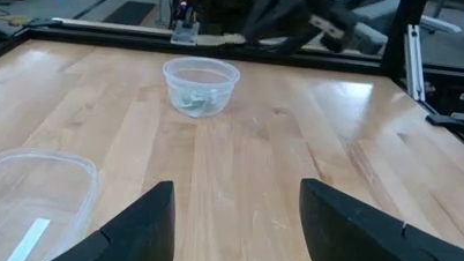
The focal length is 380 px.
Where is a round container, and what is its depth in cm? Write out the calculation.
Pixel: (206, 99)
Opposite edges: (167, 87), (233, 87)
Size in pixels = 233 - 167 = 66 px
Actual size ~ 8.9 cm
Distance = focal length * actual size / size in pixels = 380 * 8.9 / 66 = 51.2 cm
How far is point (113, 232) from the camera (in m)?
0.073
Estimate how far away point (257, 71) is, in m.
0.704
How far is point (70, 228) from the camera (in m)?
0.311
